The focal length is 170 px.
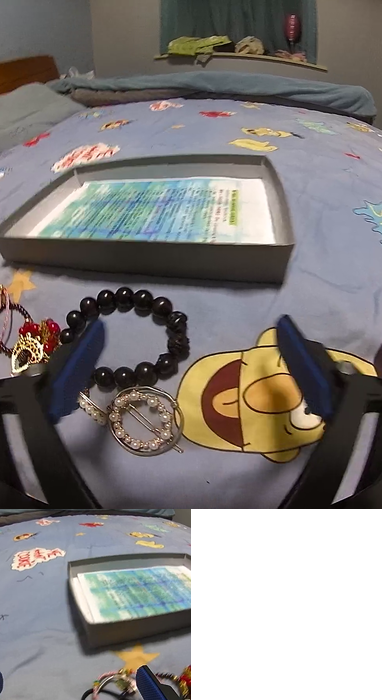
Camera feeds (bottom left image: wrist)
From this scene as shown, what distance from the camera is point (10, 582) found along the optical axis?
31.2 cm

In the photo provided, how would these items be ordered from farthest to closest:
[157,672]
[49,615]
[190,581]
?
1. [190,581]
2. [49,615]
3. [157,672]

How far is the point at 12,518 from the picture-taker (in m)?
0.942

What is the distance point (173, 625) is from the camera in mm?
190

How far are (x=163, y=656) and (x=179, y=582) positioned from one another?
189mm

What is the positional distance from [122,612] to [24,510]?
112.8 centimetres

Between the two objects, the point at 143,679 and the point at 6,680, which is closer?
the point at 143,679

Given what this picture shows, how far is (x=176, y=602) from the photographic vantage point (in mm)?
254

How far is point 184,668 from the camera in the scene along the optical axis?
164mm

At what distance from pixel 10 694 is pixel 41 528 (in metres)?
0.790

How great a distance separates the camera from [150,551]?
45.2cm

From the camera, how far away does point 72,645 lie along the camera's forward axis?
0.185 meters

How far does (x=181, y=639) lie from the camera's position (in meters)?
0.191

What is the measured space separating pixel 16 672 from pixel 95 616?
12.3 cm

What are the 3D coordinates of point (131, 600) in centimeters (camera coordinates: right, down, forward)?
(5.6, -0.6, 25.4)

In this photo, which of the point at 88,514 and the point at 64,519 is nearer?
the point at 64,519

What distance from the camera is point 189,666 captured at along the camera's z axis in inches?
6.43

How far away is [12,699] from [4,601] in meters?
0.188

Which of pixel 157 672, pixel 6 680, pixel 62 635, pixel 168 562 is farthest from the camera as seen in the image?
pixel 168 562

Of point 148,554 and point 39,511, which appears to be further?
point 39,511

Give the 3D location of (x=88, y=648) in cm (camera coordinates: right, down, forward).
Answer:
(-0.8, 5.0, 18.3)

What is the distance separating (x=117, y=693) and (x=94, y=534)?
576mm

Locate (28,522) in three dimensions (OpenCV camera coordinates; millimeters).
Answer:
(-391, -523, 876)
